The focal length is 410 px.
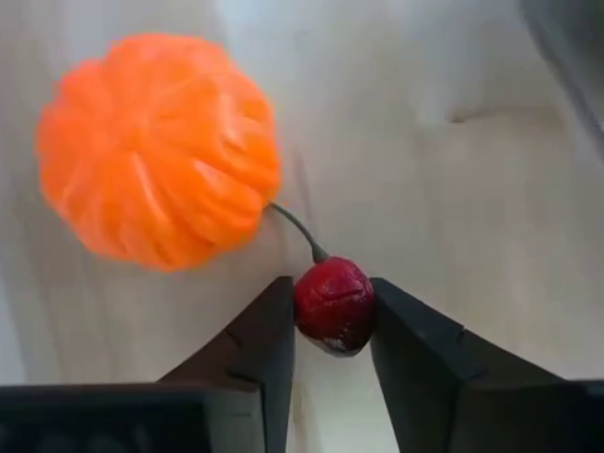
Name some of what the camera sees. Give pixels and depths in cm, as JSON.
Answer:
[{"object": "cherry", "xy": [332, 305], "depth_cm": 9.3}, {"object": "orange", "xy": [159, 150], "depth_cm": 8.0}]

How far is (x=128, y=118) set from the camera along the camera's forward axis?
82 mm

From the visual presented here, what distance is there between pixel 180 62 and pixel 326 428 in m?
0.098

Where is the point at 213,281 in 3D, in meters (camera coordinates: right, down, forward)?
(-0.024, 0.015, 0.112)

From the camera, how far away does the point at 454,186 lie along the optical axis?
0.116 m

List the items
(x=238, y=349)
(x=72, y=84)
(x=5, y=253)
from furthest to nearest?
1. (x=5, y=253)
2. (x=72, y=84)
3. (x=238, y=349)

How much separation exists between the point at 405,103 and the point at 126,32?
0.267 ft

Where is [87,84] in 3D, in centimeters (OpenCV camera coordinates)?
(-4.6, -3.0, 8.7)

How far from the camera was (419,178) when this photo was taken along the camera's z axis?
0.116m

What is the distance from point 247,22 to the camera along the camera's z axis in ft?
0.382

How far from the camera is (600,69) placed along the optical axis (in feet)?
0.388

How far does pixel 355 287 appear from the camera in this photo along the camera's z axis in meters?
0.095

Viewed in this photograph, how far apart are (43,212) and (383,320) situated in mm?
94

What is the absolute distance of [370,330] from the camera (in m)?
0.097

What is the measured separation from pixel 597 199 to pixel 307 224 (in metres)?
0.083

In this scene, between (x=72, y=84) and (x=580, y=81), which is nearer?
(x=72, y=84)

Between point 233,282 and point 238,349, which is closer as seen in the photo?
point 238,349

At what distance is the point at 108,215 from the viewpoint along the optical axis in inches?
3.25
